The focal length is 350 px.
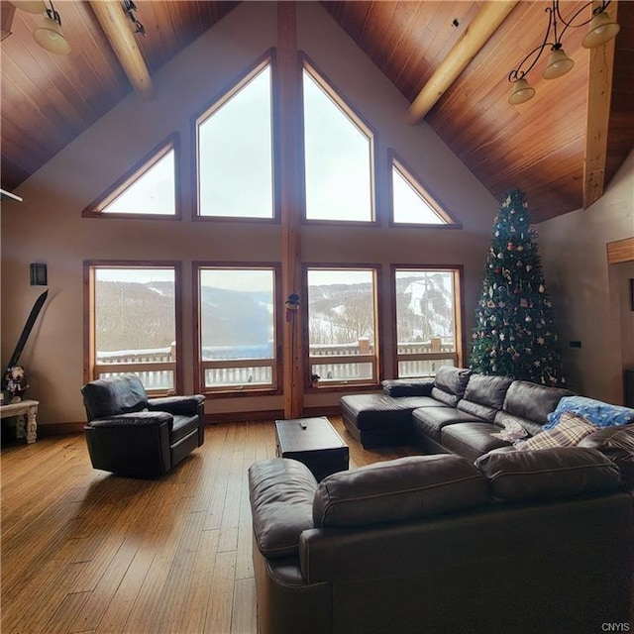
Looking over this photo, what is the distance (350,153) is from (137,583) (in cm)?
591

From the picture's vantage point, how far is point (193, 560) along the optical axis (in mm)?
2150

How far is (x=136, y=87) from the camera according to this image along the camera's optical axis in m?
4.84

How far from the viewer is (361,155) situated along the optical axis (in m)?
5.79

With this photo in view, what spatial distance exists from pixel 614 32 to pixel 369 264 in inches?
145

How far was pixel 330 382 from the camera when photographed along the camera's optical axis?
18.3 ft

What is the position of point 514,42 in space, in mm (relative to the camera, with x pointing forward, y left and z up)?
(4023, -2302, 3202)

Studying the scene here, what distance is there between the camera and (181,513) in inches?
105

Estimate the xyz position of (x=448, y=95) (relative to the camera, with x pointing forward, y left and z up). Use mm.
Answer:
(5211, -1980, 3340)

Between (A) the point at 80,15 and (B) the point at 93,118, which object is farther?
(B) the point at 93,118

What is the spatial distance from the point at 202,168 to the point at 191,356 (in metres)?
2.88

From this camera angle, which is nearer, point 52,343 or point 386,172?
point 52,343

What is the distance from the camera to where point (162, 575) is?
2021mm

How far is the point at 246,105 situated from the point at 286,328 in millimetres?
3608

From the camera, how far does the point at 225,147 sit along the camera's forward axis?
543 cm

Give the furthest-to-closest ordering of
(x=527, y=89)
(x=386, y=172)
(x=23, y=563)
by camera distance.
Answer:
1. (x=386, y=172)
2. (x=527, y=89)
3. (x=23, y=563)

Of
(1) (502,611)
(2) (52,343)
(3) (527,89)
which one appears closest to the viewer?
(1) (502,611)

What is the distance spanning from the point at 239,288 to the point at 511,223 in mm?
4226

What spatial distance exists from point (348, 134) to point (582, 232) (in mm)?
3890

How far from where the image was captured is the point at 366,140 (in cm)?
581

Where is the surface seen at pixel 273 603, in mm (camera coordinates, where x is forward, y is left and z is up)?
(1165, 145, -967)

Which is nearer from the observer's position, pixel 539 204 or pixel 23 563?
pixel 23 563

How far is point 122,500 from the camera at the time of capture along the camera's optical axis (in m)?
2.87
